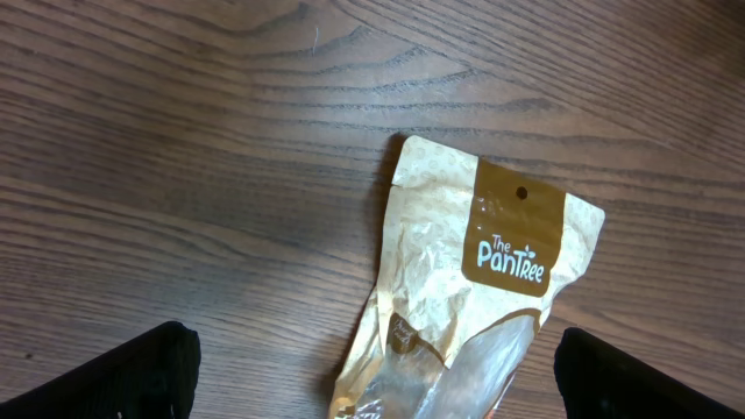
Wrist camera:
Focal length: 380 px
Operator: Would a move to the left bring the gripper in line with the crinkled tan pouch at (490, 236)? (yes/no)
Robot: No
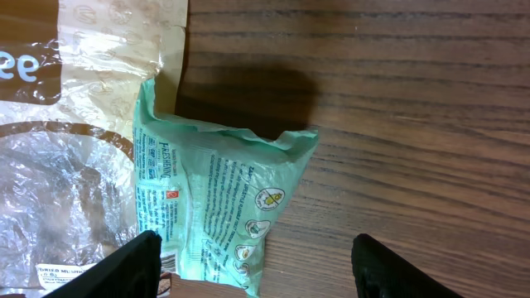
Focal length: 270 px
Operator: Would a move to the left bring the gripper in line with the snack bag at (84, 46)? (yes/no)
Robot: Yes
